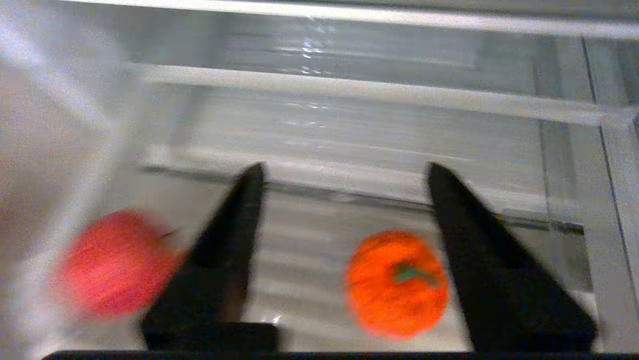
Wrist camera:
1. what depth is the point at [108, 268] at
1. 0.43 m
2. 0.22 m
2
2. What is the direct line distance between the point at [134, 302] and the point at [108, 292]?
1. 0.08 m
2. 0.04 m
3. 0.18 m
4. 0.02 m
4
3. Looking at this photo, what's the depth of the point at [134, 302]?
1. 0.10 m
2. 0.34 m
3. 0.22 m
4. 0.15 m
3
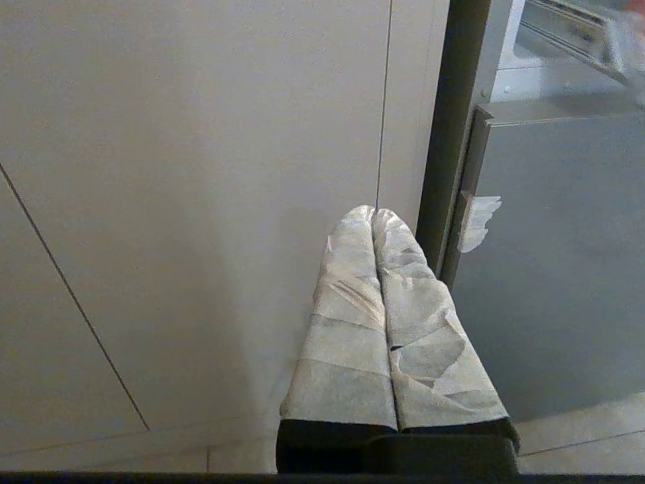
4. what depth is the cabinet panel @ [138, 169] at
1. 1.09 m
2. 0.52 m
2
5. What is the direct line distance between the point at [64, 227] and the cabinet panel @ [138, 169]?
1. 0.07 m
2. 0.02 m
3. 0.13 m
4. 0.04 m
3
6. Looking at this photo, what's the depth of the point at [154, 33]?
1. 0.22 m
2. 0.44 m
2
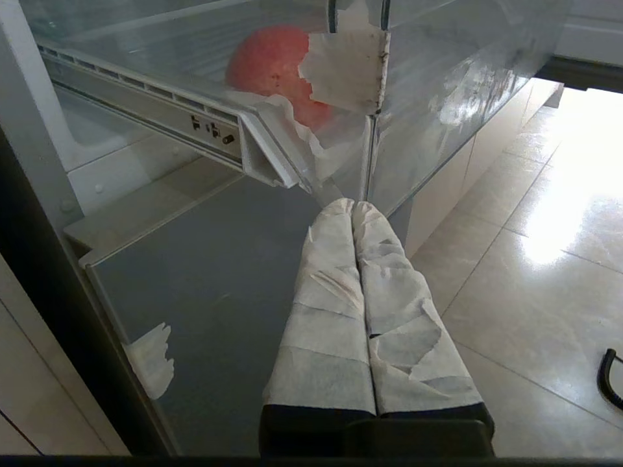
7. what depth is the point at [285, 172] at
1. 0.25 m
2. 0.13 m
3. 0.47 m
1
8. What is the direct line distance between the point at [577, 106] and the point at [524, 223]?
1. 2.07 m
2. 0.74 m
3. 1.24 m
3
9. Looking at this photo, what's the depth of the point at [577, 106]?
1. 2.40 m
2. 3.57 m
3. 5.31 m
1
